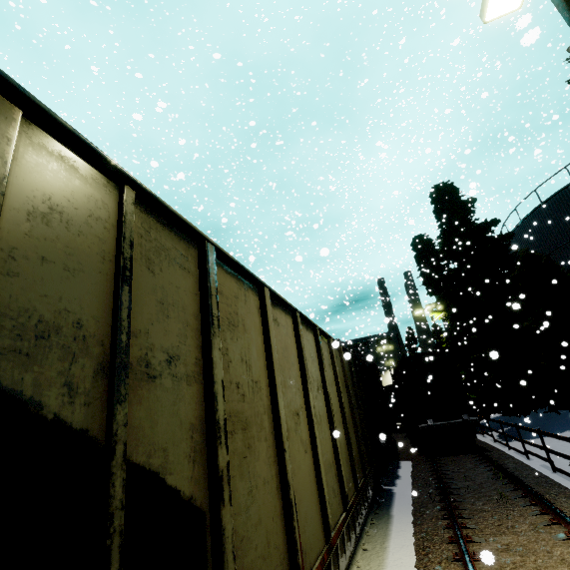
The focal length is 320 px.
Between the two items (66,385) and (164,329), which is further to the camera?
(164,329)

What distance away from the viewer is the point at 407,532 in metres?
7.29

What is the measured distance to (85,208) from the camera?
64.8 inches

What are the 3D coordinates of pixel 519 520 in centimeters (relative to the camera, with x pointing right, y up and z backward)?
(524, -527, -681)

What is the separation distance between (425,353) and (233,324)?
17645 millimetres

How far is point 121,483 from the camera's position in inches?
53.8

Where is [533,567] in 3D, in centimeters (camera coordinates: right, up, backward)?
(411, -467, -500)

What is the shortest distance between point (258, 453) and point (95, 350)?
1.73 metres

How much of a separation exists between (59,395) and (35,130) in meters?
1.18

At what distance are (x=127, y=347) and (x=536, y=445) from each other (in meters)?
15.2

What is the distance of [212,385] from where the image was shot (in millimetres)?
2148

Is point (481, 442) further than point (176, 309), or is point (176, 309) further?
point (481, 442)

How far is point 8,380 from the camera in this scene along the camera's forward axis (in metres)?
1.13

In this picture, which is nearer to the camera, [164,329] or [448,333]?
[164,329]

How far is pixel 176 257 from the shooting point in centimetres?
227

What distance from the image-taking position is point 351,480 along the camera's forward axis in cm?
554

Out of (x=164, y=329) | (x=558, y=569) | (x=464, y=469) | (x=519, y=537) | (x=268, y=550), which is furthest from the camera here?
(x=464, y=469)

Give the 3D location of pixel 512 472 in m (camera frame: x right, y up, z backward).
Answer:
(7.75, -6.41, -10.45)

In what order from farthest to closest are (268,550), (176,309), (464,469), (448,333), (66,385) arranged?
(448,333), (464,469), (268,550), (176,309), (66,385)

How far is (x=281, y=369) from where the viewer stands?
364 cm

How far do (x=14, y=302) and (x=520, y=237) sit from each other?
28176mm

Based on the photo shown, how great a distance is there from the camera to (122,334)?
1.59 metres

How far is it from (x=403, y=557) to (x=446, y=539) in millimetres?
1062
